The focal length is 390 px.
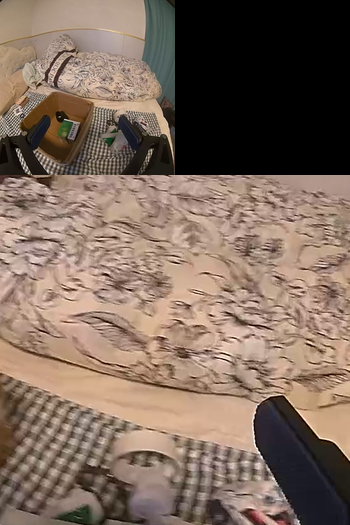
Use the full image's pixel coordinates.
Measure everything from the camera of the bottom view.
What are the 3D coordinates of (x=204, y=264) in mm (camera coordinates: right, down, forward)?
(53, -145, 651)

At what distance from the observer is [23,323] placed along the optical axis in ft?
1.90

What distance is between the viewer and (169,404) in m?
0.59

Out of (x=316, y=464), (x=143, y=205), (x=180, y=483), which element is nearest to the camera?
(x=316, y=464)

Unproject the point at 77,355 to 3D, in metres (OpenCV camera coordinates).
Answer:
(-0.152, 0.010, 0.595)

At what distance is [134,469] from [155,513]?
74mm

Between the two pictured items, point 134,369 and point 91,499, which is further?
point 134,369

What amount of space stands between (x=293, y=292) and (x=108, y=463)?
396 mm

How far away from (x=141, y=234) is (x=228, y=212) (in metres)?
0.20

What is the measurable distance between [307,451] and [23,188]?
71.7cm

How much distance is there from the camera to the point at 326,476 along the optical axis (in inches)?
3.27

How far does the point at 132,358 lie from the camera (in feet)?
1.91

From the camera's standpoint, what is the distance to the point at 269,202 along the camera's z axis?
74.9cm

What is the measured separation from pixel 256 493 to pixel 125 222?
0.49m

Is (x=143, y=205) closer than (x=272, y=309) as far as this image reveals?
No

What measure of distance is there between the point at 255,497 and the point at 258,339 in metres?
0.25

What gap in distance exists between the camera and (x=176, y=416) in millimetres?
575

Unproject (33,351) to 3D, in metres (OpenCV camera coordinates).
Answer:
(-0.232, 0.006, 0.610)

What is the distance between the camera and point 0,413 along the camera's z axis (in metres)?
0.40

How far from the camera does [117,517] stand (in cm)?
42.6

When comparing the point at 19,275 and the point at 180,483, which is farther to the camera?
the point at 19,275

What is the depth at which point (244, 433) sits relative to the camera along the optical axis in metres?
0.56

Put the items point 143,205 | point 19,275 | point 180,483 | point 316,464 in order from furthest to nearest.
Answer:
point 143,205, point 19,275, point 180,483, point 316,464
